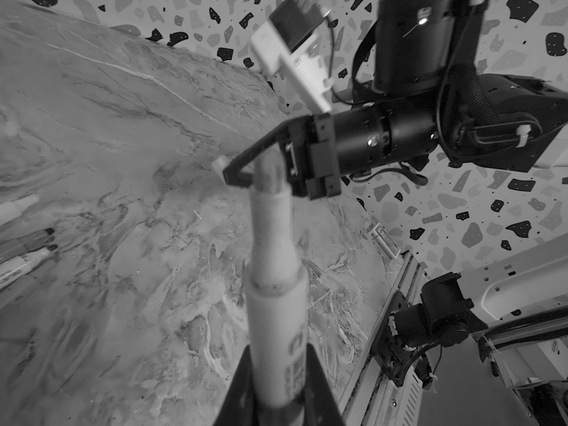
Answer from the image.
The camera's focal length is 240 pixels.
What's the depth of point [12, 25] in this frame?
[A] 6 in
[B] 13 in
[B] 13 in
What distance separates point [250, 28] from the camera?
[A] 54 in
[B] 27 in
[B] 27 in
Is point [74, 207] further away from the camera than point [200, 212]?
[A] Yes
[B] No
[B] No
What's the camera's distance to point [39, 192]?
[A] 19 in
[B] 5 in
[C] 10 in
[C] 10 in
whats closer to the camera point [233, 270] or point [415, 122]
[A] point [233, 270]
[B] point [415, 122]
[B] point [415, 122]
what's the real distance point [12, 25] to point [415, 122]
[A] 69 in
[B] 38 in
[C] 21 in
[C] 21 in
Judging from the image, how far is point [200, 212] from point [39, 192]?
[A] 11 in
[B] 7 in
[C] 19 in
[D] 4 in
[B] 7 in
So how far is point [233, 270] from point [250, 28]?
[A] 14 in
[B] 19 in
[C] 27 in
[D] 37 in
[C] 27 in
